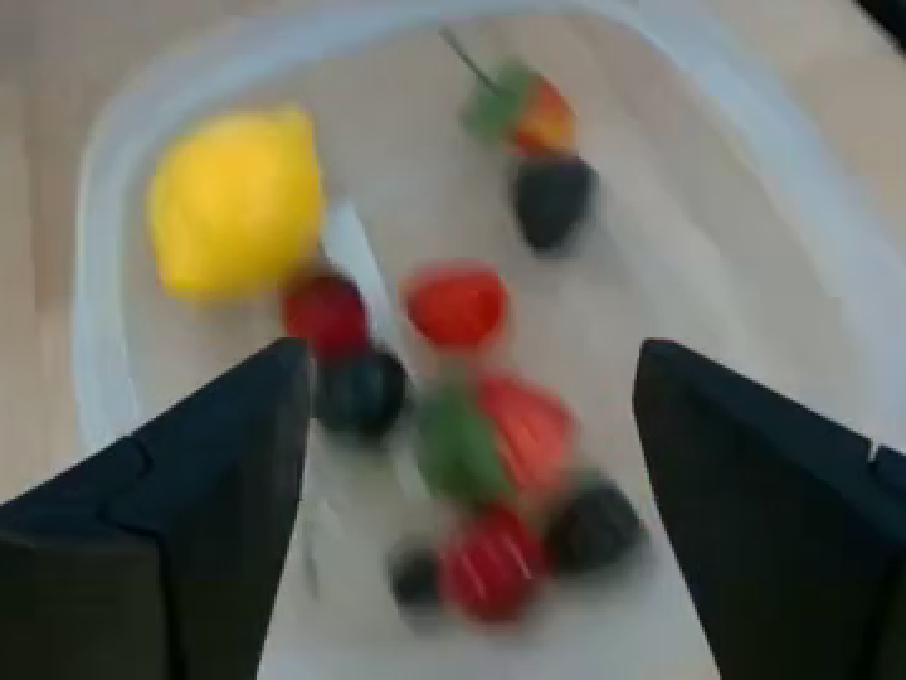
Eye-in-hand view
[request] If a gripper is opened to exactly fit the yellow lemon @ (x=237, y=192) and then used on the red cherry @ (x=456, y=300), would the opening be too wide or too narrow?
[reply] too wide
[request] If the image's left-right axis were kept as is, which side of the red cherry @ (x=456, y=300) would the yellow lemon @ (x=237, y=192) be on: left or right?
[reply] left
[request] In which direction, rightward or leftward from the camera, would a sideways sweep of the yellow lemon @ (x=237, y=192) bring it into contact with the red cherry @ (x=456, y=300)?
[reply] rightward
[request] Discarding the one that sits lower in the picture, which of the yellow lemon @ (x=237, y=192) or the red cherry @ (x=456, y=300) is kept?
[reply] the yellow lemon
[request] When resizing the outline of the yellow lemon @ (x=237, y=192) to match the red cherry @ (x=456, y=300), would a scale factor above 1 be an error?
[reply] yes
